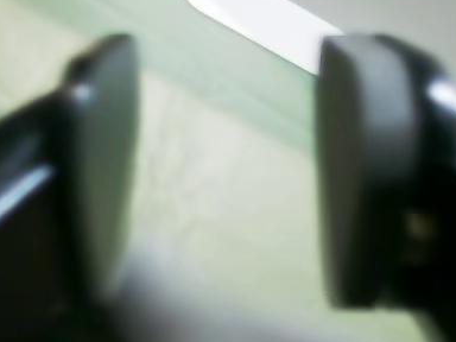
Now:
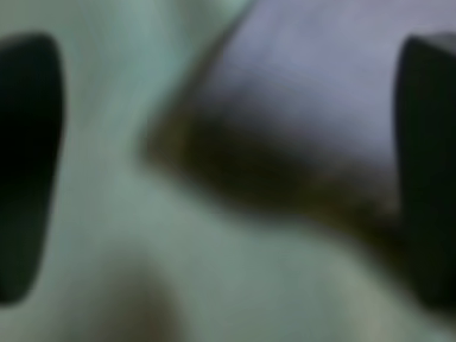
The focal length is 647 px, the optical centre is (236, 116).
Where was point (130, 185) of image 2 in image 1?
out of view
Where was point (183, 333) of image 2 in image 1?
out of view
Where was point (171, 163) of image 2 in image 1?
out of view
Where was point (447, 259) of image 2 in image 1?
on the gripper
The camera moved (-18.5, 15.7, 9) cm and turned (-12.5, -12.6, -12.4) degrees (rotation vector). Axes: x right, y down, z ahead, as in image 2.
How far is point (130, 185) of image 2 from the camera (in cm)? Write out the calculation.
In image 1: out of view, so can't triangulate
Estimated depth ~ 18.2 cm
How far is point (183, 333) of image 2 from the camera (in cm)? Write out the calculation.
In image 1: out of view, so can't triangulate
Estimated depth ~ 17.4 cm
